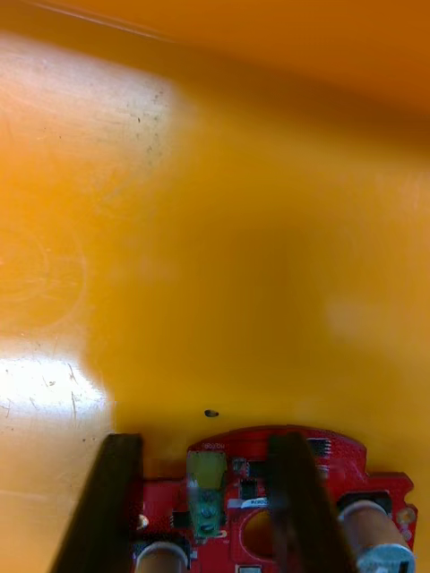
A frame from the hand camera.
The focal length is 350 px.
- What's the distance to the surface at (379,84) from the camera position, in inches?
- Close to 3.0 in.
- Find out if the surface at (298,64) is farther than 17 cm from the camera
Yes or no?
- No.
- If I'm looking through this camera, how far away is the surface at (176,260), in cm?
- It's about 8.7 cm away.
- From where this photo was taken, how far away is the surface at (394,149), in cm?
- That's 8.0 cm.
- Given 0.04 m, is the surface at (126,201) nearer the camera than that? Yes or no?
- No.
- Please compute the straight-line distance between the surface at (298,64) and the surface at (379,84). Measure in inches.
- Best guess: 0.7 in.
